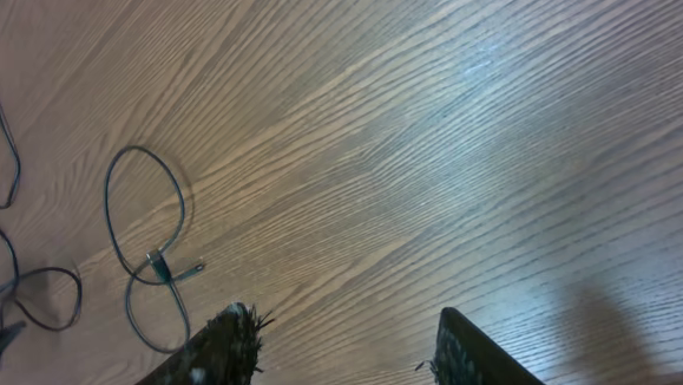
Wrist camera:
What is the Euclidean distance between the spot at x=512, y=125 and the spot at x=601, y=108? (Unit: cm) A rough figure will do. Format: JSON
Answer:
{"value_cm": 6}
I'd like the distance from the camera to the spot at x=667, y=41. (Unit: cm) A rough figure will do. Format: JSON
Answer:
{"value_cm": 25}
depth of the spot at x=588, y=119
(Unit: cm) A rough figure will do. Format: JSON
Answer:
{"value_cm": 28}
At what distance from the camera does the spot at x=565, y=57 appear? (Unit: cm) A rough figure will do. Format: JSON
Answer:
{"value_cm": 28}
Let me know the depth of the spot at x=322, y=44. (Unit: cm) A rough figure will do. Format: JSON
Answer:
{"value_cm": 36}
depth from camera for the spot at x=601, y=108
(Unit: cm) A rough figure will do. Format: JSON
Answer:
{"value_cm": 28}
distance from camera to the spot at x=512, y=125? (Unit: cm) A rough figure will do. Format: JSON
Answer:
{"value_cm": 30}
